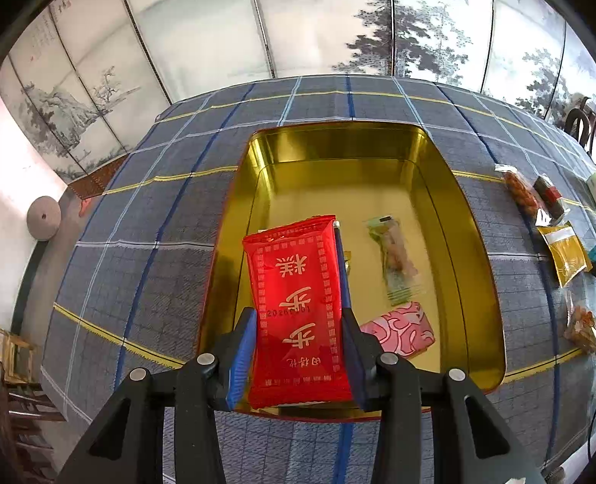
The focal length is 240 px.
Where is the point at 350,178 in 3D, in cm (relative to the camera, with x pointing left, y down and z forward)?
(-5.3, -6.5, 23.1)

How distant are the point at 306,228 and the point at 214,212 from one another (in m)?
0.13

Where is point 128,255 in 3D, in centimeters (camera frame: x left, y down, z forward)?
(19.9, 1.3, 22.4)

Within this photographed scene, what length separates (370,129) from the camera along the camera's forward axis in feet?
0.69

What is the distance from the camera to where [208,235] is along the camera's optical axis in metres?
0.22

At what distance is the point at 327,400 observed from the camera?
0.09 meters

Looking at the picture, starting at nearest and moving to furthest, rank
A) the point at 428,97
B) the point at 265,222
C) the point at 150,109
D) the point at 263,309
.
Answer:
the point at 263,309 < the point at 265,222 < the point at 428,97 < the point at 150,109

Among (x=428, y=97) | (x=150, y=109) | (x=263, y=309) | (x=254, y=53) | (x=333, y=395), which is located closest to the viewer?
(x=333, y=395)

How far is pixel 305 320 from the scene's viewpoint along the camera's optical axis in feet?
0.36

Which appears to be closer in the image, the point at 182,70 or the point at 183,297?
the point at 183,297

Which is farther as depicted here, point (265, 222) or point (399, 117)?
point (399, 117)

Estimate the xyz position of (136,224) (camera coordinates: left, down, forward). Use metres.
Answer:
(0.204, -0.025, 0.249)

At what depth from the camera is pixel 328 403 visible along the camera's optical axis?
0.315 feet

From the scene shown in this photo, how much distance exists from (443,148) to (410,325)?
245mm

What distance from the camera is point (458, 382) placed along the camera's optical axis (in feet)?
0.18

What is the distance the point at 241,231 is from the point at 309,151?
0.12 meters

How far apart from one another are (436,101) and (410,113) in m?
0.11

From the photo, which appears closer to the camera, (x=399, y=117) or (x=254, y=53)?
(x=399, y=117)

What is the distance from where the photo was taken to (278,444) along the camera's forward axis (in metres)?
0.12

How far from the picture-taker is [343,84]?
38.6 cm

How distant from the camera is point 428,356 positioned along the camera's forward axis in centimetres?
13.3

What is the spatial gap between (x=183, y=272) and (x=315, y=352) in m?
0.15

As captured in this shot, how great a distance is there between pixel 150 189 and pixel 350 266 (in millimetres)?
286
